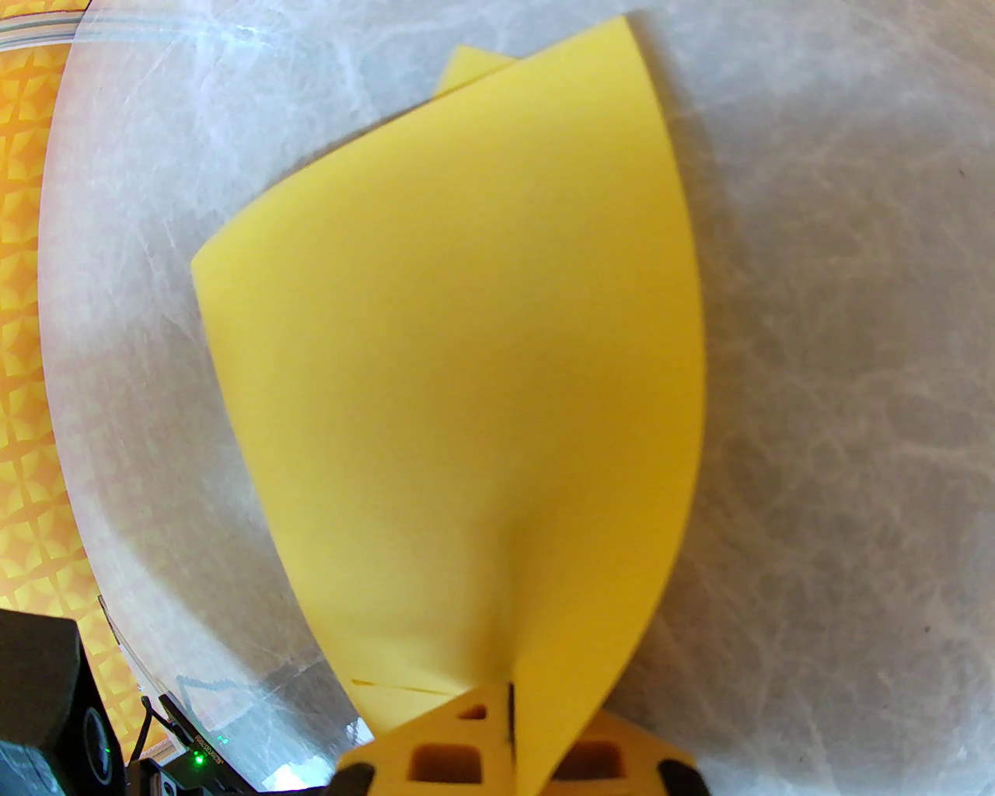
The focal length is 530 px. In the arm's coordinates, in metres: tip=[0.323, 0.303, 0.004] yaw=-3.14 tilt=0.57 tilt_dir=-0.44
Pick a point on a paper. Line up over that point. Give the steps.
Paper: pixel (454, 322)
Going straight down, the gripper lands at: (518, 684)
Gap right in the picture ≈ -0.009 m
Gap up in the picture ≈ 0.067 m
Picture right, in the arm's axes = (cos(yaw), sin(yaw)) = (cos(-3.14), sin(-3.14)) = (-1.000, -0.002)
Picture up, in the arm's axes = (-sin(yaw), cos(yaw)) = (0.002, -1.000)
Move = gap right × picture right + gap up × picture up = -0.009 × (-1.000, -0.002) + 0.067 × (0.002, -1.000) = (0.009, -0.067) m
New position = tip + move = (0.323, 0.303) + (0.009, -0.067) = (0.332, 0.236) m
Length of the move = √(0.009² + (-0.067)²) = 0.068 m
Lined up before moving (within 0.02 m)? 0.068 ≥ 0.02, so no
